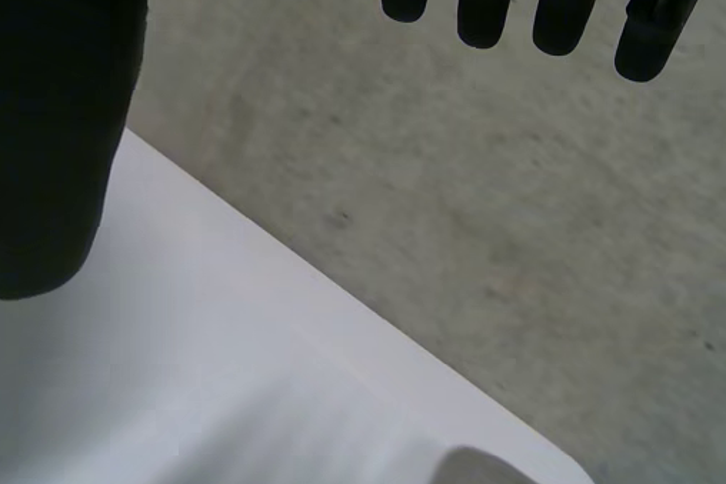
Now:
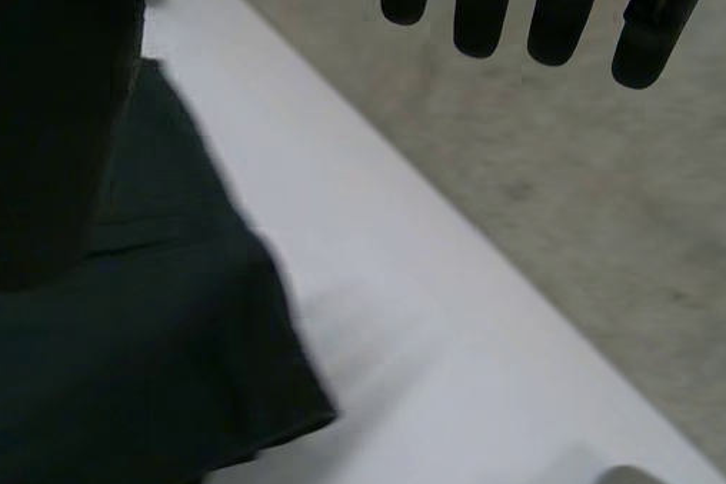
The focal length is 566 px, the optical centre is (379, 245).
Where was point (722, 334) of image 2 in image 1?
[532, 320]
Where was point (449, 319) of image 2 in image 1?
[283, 345]
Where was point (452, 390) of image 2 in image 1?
[289, 409]
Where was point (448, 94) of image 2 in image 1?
[263, 138]
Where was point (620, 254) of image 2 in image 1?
[438, 264]
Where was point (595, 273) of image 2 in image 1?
[420, 285]
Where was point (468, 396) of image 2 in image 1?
[306, 412]
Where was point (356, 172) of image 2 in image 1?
[179, 220]
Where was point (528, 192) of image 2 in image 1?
[349, 219]
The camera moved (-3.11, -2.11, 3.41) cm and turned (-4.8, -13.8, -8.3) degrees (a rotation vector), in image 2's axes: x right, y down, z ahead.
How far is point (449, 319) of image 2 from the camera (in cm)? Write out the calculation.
Same point in image 1: (283, 345)
Lens distortion: small
Corrected for the turn = (283, 345) rotated by (4.8, 13.8, 8.3) degrees = (410, 291)
Parallax in x = 410 - 449 = -39 px
Pixels from centre = 410 - 379 = 31 px
Depth = (focal length × move right - pixels from centre × move ahead) / parallax = (566 × (-3.11) - 31 × 3.41) / (-39) = (-1760.26 - 105.71) / (-39) = -1865.97 / (-39) = 47.8 cm
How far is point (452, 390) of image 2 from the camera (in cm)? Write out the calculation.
Same point in image 1: (289, 409)
Lens distortion: small
Corrected for the turn = (289, 409) rotated by (4.8, 13.8, 8.3) degrees = (408, 352)
Parallax in x = 408 - 452 = -44 px
Pixels from centre = 408 - 379 = 29 px
Depth = (focal length × move right - pixels from centre × move ahead) / parallax = (566 × (-3.11) - 29 × 3.41) / (-44) = (-1760.26 - 98.89) / (-44) = -1859.15 / (-44) = 42.3 cm
